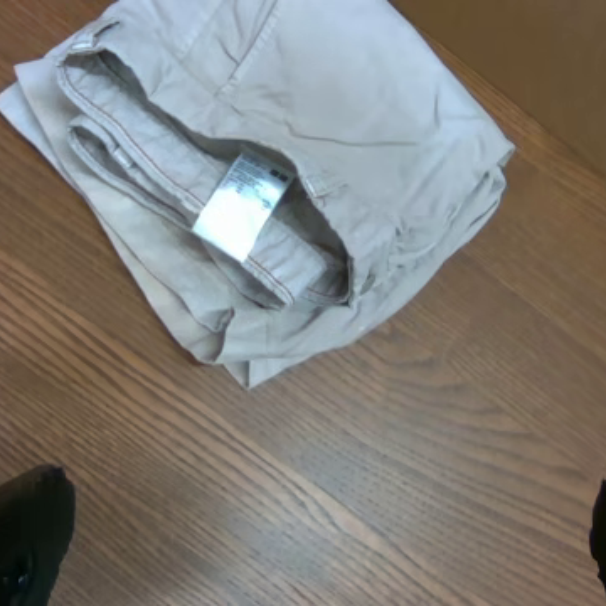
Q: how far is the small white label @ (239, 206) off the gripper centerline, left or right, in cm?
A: left 5.9 centimeters
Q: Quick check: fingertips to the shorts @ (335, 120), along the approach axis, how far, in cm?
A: 31.7 centimeters
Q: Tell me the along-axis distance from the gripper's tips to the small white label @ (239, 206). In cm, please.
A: 25.6 centimeters
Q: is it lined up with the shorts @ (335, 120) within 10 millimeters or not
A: nope
